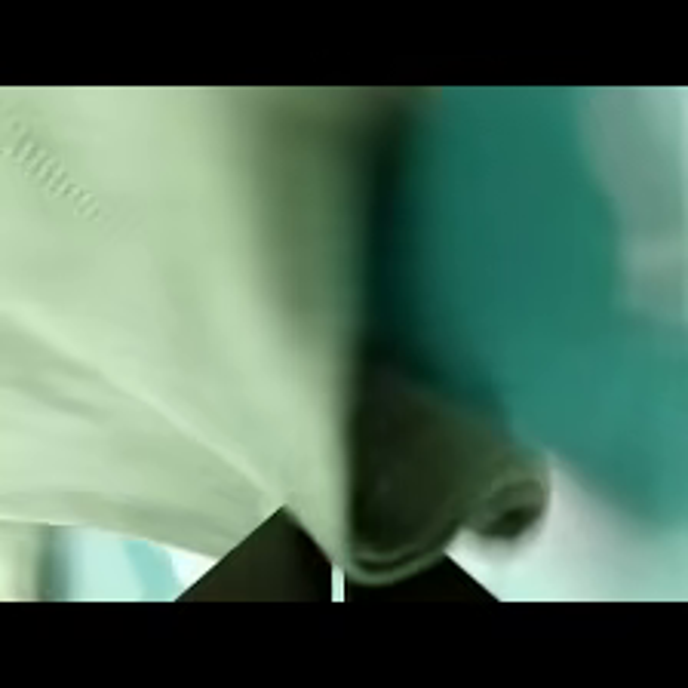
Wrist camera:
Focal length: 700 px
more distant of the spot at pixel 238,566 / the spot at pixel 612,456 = the spot at pixel 612,456
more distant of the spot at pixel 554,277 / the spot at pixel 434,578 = the spot at pixel 554,277
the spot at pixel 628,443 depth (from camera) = 14.1 centimeters
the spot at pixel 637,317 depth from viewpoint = 13.2 centimeters
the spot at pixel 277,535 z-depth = 12.8 centimeters
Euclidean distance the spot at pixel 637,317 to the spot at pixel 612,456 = 2.9 centimeters
